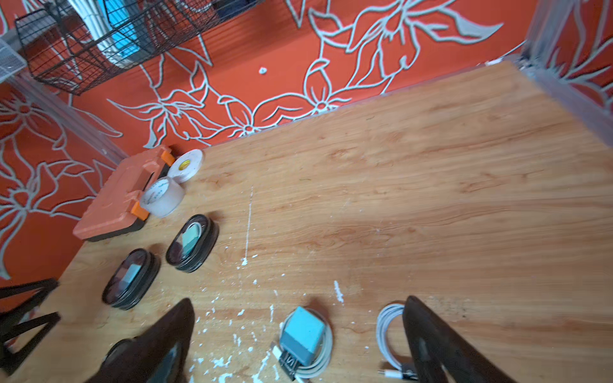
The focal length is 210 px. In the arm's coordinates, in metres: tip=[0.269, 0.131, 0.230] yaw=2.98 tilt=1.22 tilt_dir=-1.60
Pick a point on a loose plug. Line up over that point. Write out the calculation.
Loose plug: at (301, 332)
Where the gripper would land: (367, 362)
Offset right in the picture ≈ -0.067 m
Offset up in the picture ≈ 0.026 m
Picture right, in the arm's axes = (cos(yaw), sin(yaw)) = (cos(2.98), sin(2.98)) = (-0.987, 0.161)
Picture up, in the arm's axes = (-sin(yaw), cos(yaw)) = (-0.161, -0.987)
Move = offset right × picture right + offset up × picture up = -0.067 × (-0.987, 0.161) + 0.026 × (-0.161, -0.987) = (0.062, -0.036) m
Target = tip + move = (0.269, 0.131) + (0.062, -0.036) = (0.331, 0.095) m
Length of the move = √(0.062² + (-0.036)²) = 0.072 m
Already lined up (within 0.02 m)? 0.072 ≥ 0.02, so no
